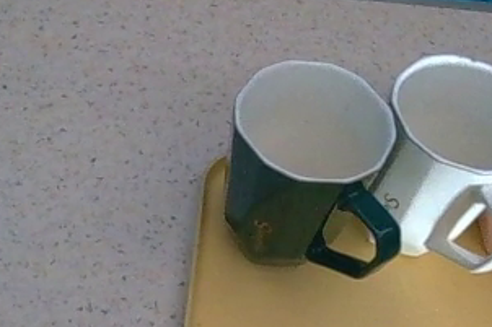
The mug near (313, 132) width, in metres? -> 0.074 metres.
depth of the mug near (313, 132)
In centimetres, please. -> 34.0 centimetres.
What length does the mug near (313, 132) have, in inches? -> 4.4 inches.
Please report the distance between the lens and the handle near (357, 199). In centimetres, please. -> 32.2 centimetres.
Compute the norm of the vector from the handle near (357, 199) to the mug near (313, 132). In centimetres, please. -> 4.6 centimetres.
